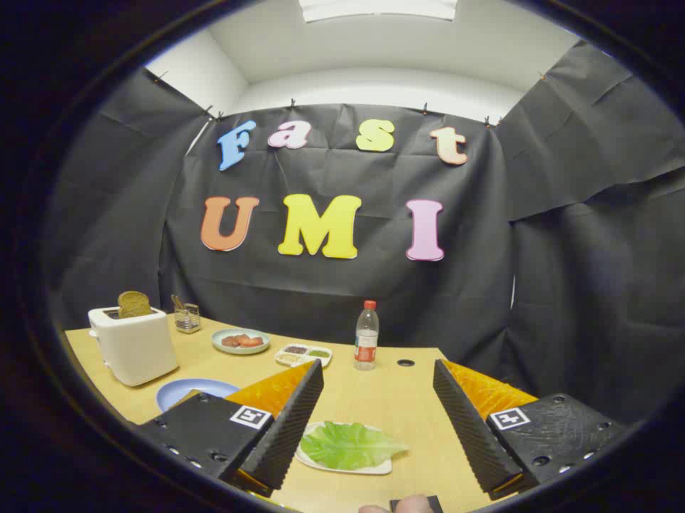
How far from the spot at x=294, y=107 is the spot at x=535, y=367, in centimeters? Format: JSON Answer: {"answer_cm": 193.4}
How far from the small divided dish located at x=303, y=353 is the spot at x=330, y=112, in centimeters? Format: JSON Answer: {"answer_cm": 134.1}
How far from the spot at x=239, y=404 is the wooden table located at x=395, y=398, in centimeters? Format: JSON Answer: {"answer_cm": 46.8}
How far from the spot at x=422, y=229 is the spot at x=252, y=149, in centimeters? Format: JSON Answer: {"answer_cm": 104.1}
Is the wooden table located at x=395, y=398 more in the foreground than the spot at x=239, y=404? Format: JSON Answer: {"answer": false}
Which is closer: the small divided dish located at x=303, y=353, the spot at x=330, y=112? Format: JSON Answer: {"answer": "small divided dish located at x=303, y=353"}
